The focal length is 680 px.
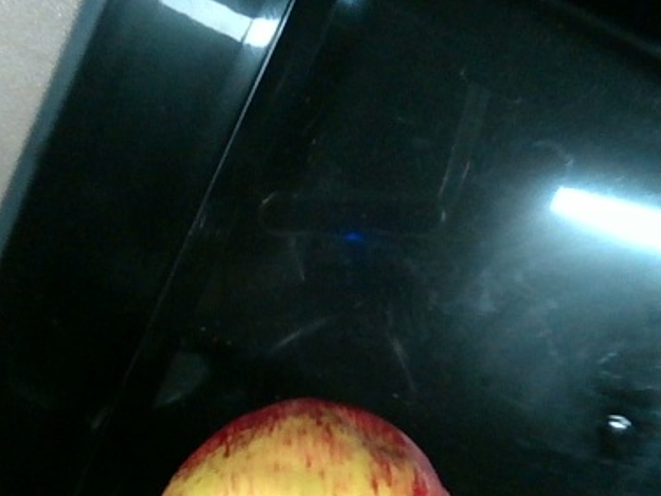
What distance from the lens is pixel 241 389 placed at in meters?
0.21

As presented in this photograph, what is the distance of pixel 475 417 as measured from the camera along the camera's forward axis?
0.21 metres

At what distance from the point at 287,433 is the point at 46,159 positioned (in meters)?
0.07

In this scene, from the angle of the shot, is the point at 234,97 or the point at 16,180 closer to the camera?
the point at 16,180

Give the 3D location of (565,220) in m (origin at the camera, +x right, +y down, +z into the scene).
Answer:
(0.072, -0.008, 0.208)

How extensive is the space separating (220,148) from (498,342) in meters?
0.10

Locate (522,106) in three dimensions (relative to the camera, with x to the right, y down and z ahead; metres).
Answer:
(0.058, -0.042, 0.208)

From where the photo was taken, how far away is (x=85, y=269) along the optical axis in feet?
0.51

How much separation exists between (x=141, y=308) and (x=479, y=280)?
0.340 feet

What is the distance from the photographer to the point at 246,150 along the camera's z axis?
212mm

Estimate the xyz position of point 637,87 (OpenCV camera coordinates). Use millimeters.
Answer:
(92, -48, 205)

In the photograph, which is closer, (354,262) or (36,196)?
(36,196)

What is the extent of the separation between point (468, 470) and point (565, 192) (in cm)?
9.2

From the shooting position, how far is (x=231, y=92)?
202mm

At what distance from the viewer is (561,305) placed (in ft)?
0.69

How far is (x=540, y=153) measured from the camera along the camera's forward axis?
0.682 feet

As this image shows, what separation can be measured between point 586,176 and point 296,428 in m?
0.13

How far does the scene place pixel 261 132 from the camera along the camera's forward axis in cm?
21.2

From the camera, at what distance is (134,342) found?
0.21 meters

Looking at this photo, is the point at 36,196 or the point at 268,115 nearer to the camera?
the point at 36,196
